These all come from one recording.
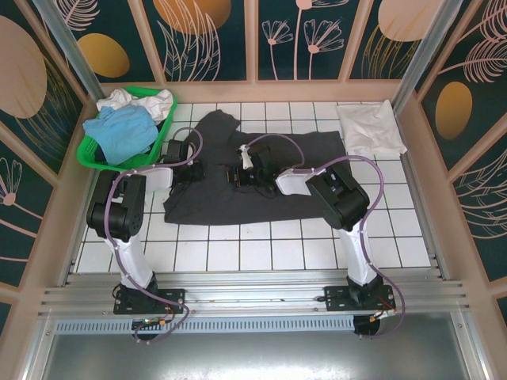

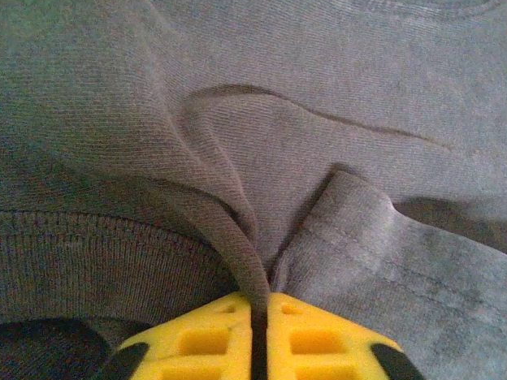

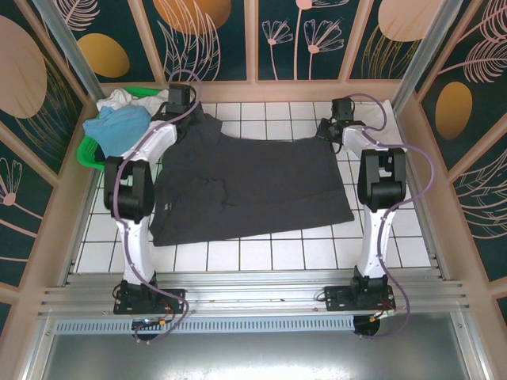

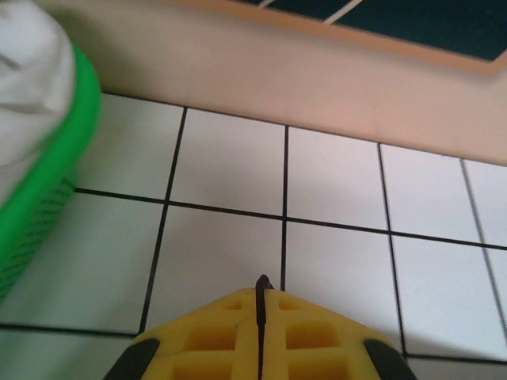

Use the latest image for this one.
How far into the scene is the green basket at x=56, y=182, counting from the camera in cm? 15.7 cm.
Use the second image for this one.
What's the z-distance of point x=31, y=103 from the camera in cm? 8.2 cm.
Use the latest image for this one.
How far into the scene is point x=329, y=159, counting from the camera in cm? 30.4 cm.
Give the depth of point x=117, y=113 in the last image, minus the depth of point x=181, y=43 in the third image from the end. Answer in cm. 17.5 cm.
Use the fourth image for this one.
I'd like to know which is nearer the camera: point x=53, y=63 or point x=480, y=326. Point x=53, y=63.
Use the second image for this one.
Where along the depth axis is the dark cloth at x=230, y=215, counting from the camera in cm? 10.0 cm.
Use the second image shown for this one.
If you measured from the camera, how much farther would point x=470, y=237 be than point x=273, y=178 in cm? 2.2 cm.
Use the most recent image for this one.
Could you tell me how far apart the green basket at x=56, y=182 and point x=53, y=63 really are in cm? 6.2 cm.
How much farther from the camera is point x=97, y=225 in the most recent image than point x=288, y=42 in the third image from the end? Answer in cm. 12.1 cm.
